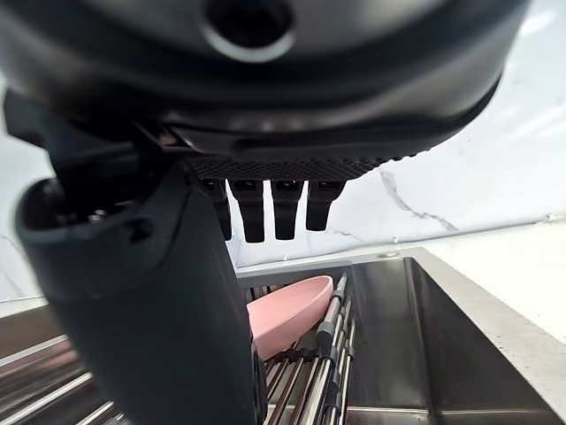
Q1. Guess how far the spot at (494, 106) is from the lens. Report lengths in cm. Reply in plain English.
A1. Looking through the camera, the spot at (494, 106) is about 38 cm away.

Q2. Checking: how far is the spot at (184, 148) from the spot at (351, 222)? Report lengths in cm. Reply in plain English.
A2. The actual distance between the spot at (184, 148) and the spot at (351, 222) is close to 45 cm.

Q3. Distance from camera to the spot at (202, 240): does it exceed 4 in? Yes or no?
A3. no

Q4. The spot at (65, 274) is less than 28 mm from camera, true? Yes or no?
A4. no

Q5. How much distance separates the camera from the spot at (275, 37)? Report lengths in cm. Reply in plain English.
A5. Relative to the camera, the spot at (275, 37) sits at a depth of 5 cm.

